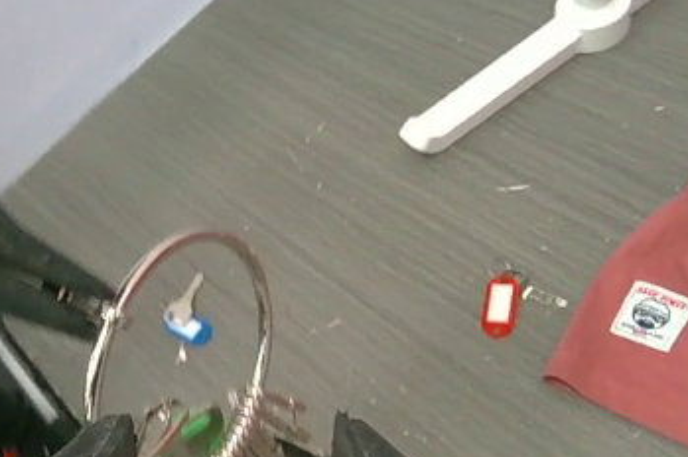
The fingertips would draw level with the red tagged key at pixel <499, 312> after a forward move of 282 mm.
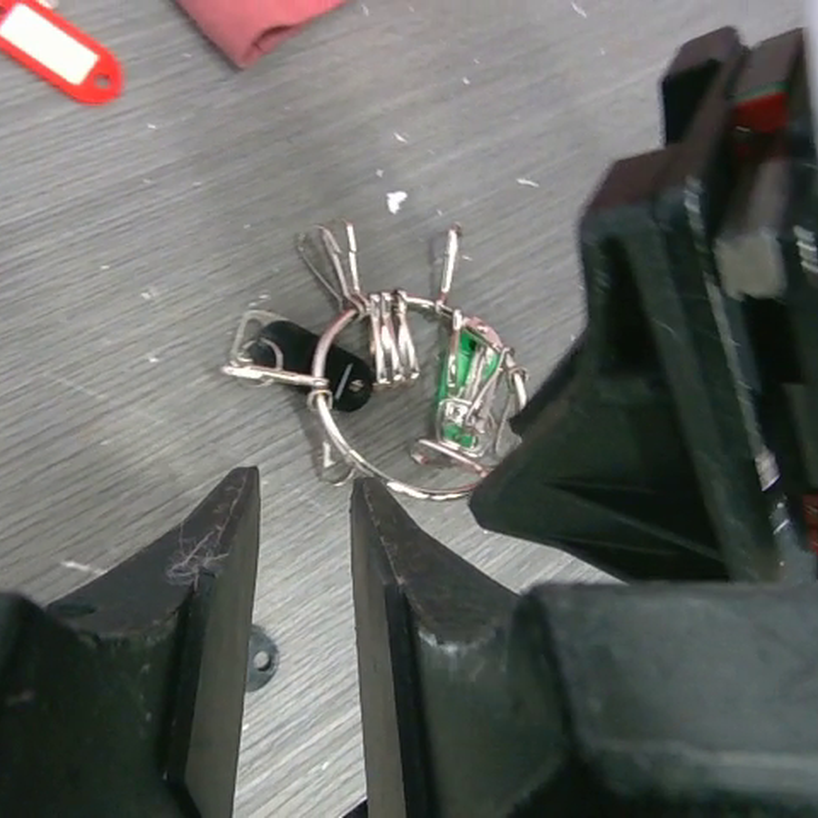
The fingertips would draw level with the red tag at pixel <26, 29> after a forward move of 163 mm.
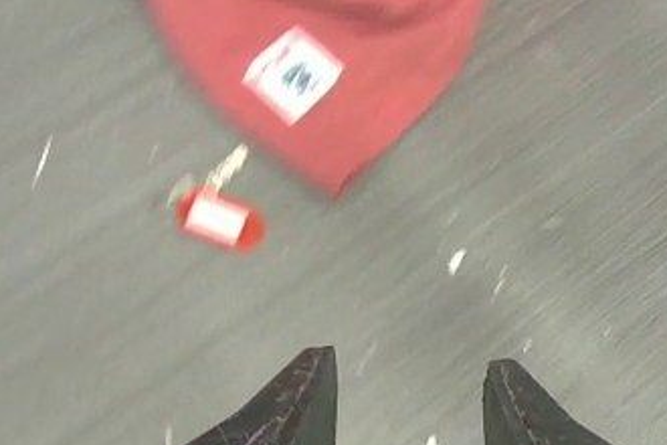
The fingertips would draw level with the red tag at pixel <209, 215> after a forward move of 226 mm.
